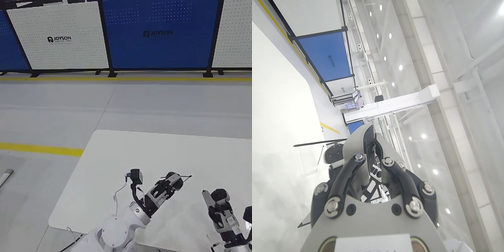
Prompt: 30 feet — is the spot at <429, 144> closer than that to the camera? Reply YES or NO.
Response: YES

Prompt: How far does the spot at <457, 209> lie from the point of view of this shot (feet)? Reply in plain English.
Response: The spot at <457, 209> appears at a camera distance of 10.5 feet.

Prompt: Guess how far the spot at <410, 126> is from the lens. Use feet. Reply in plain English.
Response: The camera sees the spot at <410, 126> at a depth of 16.2 feet.

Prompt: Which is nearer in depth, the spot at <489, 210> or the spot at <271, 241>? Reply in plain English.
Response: Out of the spot at <489, 210> and the spot at <271, 241>, closest to the camera is the spot at <271, 241>.

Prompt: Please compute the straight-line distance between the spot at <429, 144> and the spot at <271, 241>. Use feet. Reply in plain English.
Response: The distance separating the spot at <429, 144> and the spot at <271, 241> is roughly 14.2 feet.

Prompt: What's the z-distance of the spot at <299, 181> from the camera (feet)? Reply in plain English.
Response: The spot at <299, 181> lies at roughly 1.0 feet from the camera.

